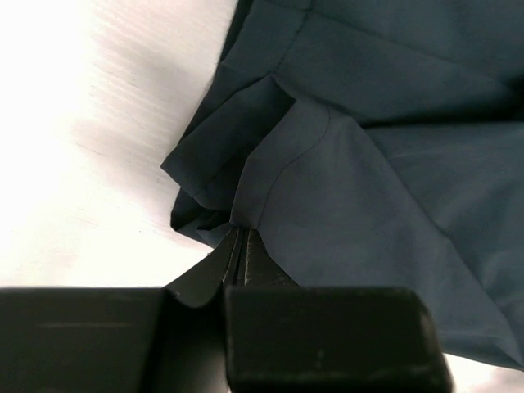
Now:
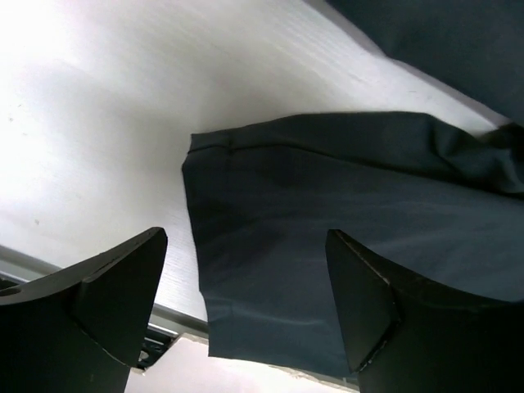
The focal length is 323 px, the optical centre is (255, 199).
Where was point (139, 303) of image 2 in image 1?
on the gripper
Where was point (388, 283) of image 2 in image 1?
on the gripper
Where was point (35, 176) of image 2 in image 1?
out of view
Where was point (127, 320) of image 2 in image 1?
on the gripper
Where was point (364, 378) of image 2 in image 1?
on the gripper
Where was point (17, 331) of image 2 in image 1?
on the gripper
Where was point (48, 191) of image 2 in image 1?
out of view
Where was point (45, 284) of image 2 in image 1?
on the gripper
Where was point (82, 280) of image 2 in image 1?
on the gripper
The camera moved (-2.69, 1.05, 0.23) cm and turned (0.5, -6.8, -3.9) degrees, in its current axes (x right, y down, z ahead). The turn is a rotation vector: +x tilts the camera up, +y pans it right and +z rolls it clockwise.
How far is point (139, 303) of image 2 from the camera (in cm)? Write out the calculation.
In image 1: it moves with the camera, so can't triangulate
Depth ≈ 11.8 cm
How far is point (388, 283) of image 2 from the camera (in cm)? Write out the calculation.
In image 1: it moves with the camera, so can't triangulate
Depth ≈ 8.2 cm
